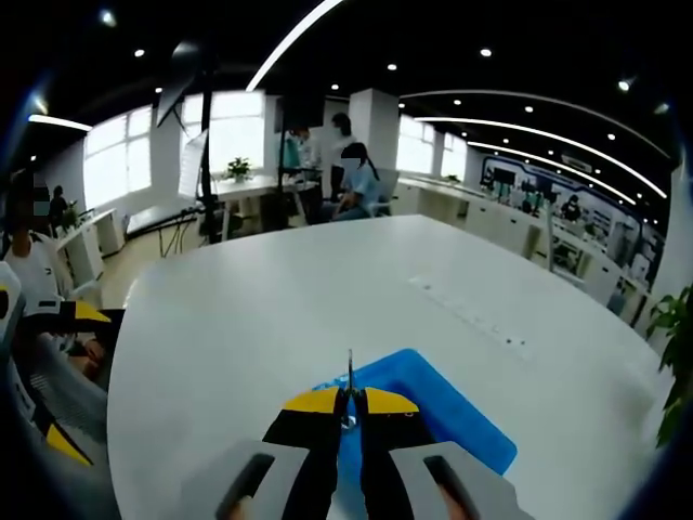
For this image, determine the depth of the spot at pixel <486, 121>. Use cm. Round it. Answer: Roughly 313 centimetres from the viewpoint.
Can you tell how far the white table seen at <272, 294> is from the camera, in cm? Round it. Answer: I'd estimate 40 centimetres.
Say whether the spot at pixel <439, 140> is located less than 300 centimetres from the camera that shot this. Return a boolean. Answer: false
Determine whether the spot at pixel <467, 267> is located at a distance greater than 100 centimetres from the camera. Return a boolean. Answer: false
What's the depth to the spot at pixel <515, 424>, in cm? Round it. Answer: I'd say 18 centimetres.
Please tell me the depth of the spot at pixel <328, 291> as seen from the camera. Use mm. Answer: Roughly 424 millimetres.
